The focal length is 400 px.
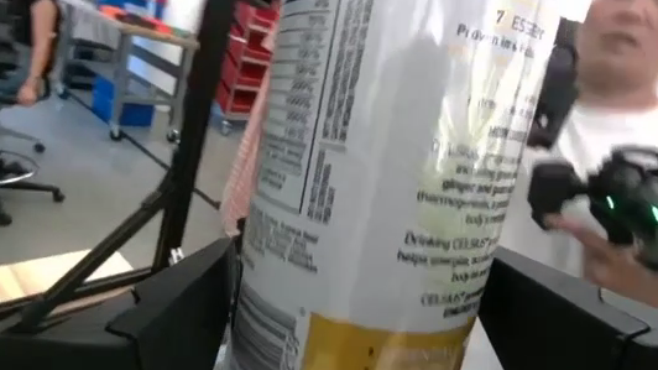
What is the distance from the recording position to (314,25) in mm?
72

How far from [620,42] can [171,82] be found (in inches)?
130.19

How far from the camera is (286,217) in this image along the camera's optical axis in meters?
0.08

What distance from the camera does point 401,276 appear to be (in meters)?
0.07

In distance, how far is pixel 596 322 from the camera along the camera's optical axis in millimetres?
65

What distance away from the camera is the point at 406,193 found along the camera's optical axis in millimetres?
71

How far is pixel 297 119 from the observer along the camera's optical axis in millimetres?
75

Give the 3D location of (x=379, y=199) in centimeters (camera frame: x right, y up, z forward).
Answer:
(0.9, -0.3, 7.1)

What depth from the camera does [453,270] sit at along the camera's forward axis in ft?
0.25

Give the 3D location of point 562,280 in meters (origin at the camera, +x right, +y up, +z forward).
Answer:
(0.046, -0.019, 0.080)

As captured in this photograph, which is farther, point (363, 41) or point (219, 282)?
point (219, 282)

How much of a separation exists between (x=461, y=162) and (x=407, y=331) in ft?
0.11

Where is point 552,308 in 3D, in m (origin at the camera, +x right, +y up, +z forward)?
(0.041, -0.023, 0.074)

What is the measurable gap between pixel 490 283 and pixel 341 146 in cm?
5.1

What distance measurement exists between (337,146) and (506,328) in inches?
2.22

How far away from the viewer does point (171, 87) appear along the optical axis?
10.773 feet

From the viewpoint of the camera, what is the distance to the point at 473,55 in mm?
69

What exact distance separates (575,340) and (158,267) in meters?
0.63

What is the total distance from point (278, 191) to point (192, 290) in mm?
26

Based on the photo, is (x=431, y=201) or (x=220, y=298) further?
(x=220, y=298)

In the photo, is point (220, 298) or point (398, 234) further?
point (220, 298)
